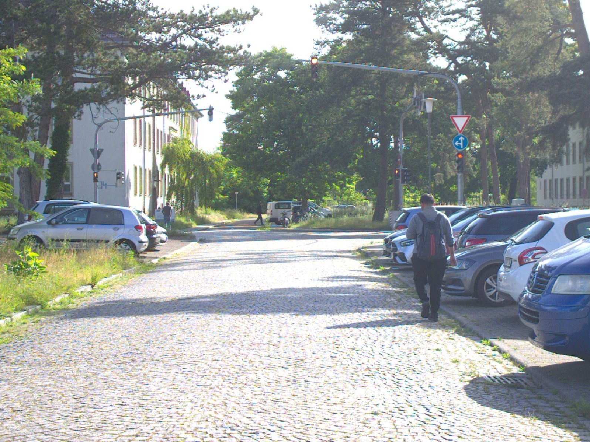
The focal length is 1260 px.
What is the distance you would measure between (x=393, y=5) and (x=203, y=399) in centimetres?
6926

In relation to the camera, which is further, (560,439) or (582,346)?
(582,346)

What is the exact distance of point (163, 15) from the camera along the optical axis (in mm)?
57846

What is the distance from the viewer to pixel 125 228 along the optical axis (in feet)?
112

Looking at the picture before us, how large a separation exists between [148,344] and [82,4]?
39243 mm

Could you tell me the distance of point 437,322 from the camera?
17.1 m

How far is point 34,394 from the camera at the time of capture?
10.6m

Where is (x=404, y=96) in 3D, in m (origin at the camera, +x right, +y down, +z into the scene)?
(6.77, -7.65, 77.91)

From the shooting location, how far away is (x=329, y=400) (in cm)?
1014

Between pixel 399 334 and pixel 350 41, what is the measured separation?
2472 inches

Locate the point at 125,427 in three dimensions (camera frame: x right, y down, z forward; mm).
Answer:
(-1171, 1416, 8732)

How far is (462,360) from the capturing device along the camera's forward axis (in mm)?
13031

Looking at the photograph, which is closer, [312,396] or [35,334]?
[312,396]

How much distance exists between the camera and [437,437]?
853cm

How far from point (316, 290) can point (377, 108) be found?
184 feet

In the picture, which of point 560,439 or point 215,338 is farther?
point 215,338

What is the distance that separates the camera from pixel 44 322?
56.9 feet

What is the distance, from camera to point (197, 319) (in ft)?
54.7

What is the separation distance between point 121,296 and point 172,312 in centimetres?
370

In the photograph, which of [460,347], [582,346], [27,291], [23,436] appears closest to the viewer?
[23,436]

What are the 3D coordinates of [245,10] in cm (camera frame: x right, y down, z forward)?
(-217, -910, 5504)

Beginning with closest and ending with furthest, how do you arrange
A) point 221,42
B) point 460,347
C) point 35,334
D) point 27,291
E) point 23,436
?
point 23,436, point 460,347, point 35,334, point 27,291, point 221,42

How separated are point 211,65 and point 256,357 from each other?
42.5 m
